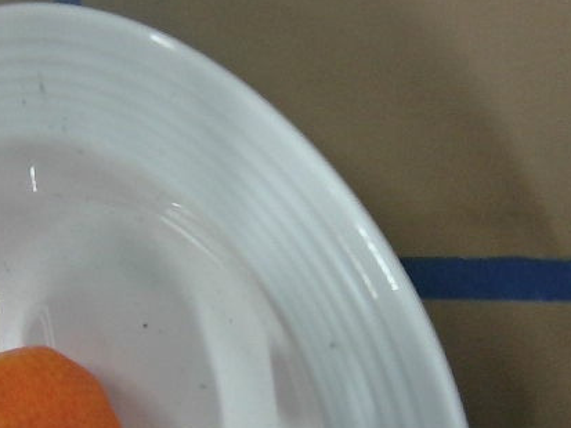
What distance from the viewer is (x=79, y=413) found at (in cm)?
17.1

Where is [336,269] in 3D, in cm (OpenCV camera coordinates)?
(1.0, 1.1, 12.3)

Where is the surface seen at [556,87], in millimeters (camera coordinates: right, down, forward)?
(54, -25, 130)

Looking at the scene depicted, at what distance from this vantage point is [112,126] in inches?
5.73

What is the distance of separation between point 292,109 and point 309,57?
13 mm

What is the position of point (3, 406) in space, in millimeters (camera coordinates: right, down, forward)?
(-70, 48, 157)

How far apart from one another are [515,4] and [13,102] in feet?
0.384

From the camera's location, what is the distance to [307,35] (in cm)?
15.1

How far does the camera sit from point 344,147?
0.494 ft

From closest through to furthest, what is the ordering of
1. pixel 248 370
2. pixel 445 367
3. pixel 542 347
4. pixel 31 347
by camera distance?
1. pixel 445 367
2. pixel 542 347
3. pixel 248 370
4. pixel 31 347

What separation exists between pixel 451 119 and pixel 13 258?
0.133m

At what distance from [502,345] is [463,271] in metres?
0.018

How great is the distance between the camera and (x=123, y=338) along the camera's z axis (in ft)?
0.592

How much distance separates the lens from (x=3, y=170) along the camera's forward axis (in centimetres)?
17.1

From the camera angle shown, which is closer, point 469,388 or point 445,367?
point 445,367

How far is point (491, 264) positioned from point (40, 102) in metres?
0.111

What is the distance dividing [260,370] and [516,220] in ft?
0.232

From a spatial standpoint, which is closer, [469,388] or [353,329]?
[353,329]

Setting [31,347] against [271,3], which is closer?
[271,3]

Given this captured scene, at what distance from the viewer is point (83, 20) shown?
0.461ft

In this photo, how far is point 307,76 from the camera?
0.152 metres

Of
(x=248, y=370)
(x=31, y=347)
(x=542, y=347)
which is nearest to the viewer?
(x=542, y=347)

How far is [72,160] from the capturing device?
0.523 ft
